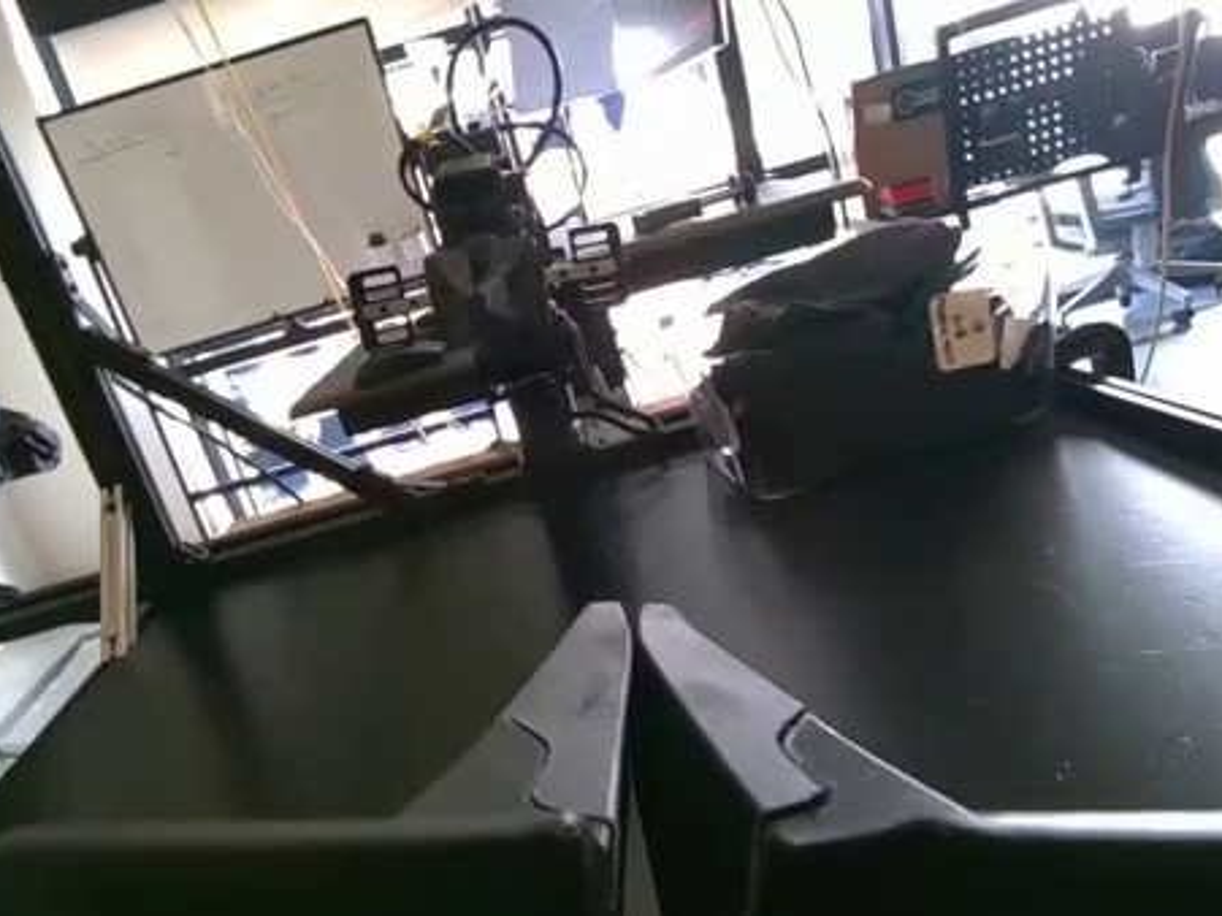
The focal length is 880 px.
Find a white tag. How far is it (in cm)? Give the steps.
Pixel: (963, 337)
Opposite edges: (958, 294), (968, 367)
Size in pixels = √((968 - 958)² + (367 - 294)²) = 74 px
True size ≈ 4.7 cm
Depth = focal length × true size / size in pixels = 880 × 4.7 / 74 = 55.9 cm
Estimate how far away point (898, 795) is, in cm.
6.1
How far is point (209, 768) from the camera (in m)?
0.47
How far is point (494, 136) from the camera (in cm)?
62.8
